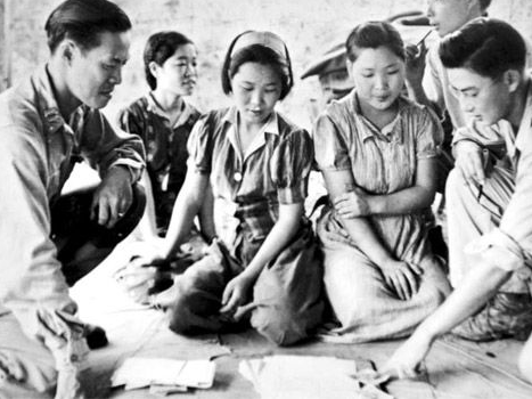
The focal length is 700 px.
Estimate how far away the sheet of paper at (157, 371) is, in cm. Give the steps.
Endpoints: (113, 373), (215, 373)
Actual size ≈ 31.1 cm
Size in the image = 215 − 113 = 102 px
Depth = focal length × actual size / size in the image = 700 × 31.1 / 102 = 213.4 cm
